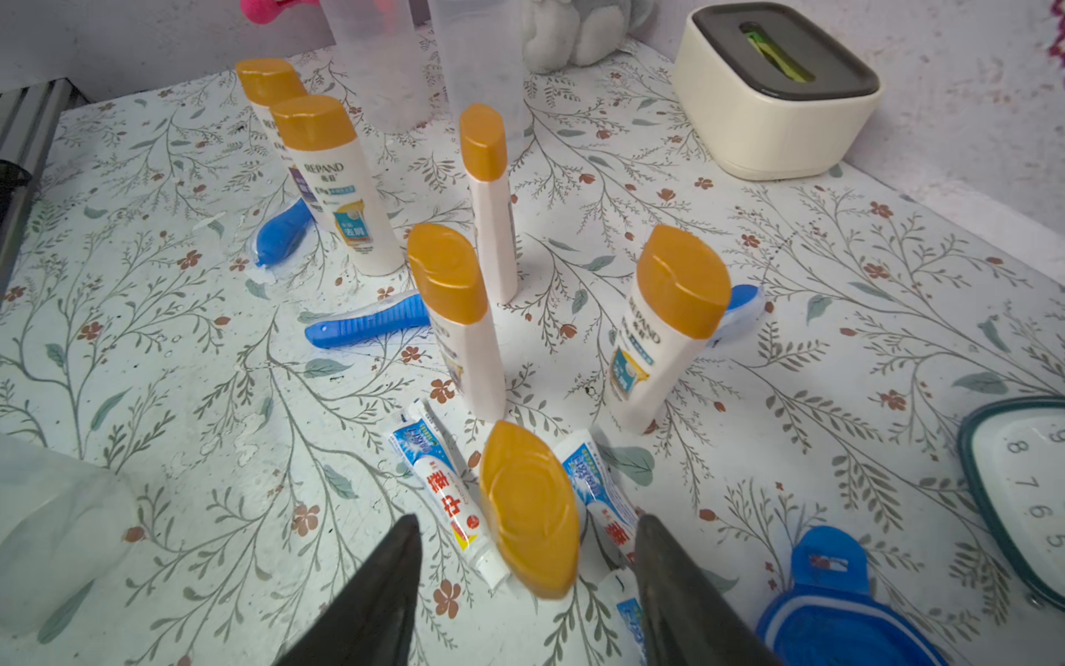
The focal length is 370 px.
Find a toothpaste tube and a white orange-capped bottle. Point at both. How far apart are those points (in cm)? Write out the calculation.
Toothpaste tube: at (416, 435), depth: about 21.9 cm
White orange-capped bottle: at (316, 128), depth: about 20.7 cm
Difference across the image: about 17.1 cm
Depth difference = 21.9 - 20.7 = 1.2 cm
Total distance = sqrt(difference across the image^2 + depth difference^2) = sqrt(17.1^2 + 1.2^2) = 17.1 cm
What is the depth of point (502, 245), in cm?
23.4
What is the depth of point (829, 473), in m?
0.21
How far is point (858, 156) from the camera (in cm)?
38.3
